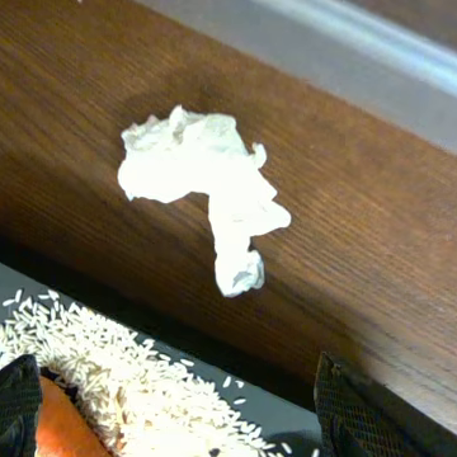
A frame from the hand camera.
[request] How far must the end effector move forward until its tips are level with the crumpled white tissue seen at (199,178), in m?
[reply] ~0.096 metres
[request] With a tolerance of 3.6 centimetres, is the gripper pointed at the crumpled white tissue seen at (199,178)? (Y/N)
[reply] Y
